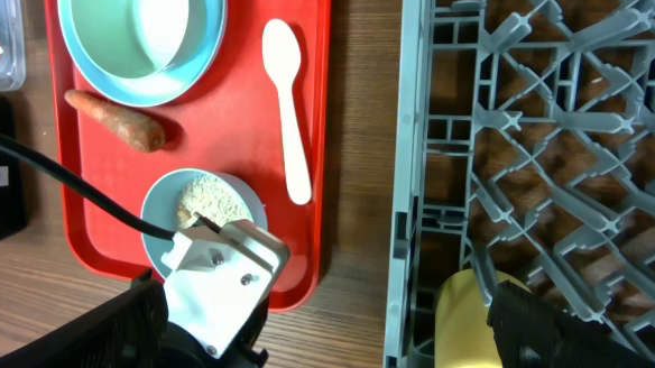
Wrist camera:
(1) From the camera's point of view, which way should the gripper move to reach the carrot, left or right?
Solution: left
(2) If the camera turned away from the white rice by mistake, from which edge of the view would the white rice leave, left or right?
Solution: left
(3) Swinging the camera right or left would put the red tray at [225, 139] farther from the centre of view. Which is it?
Solution: right
